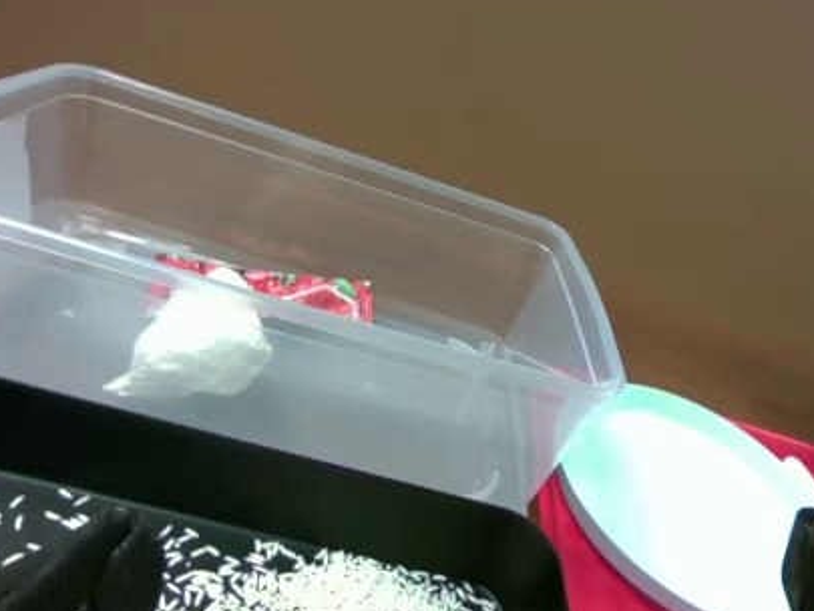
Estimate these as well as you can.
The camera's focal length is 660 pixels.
The horizontal direction the red snack wrapper at (x=340, y=296) must move in the image to reach the white tissue at (x=201, y=350) is left.
In distance from the camera, the red snack wrapper at (x=340, y=296) compared with the white tissue at (x=201, y=350) is farther.
